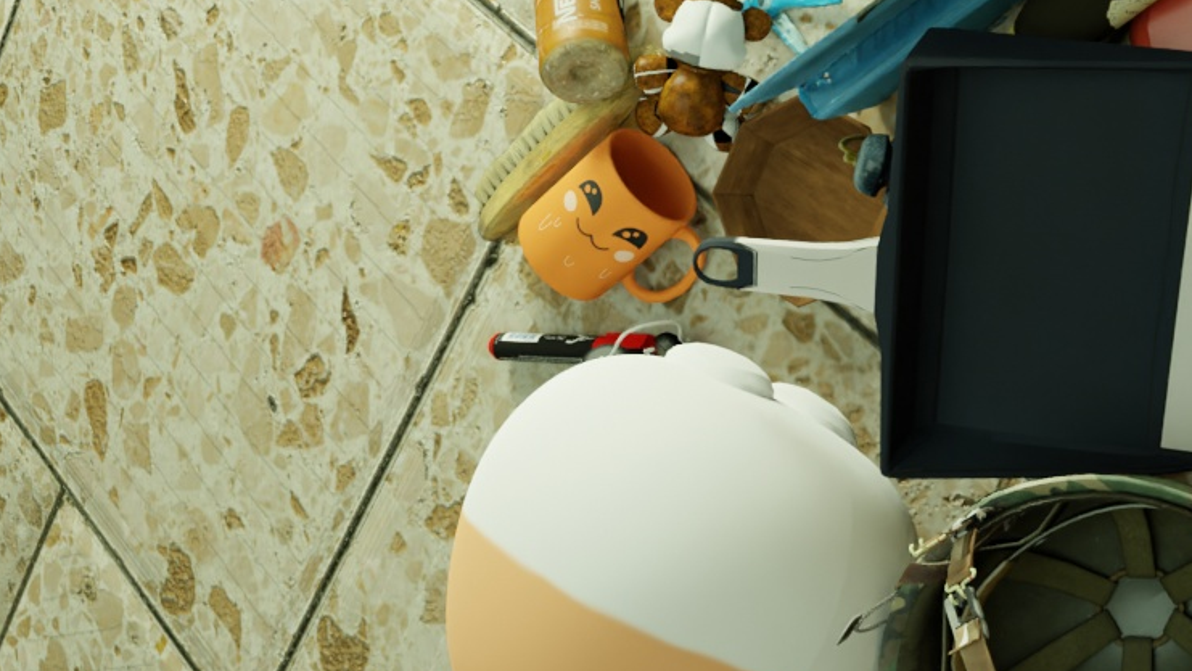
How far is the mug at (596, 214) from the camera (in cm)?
99.7
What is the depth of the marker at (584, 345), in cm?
105.2
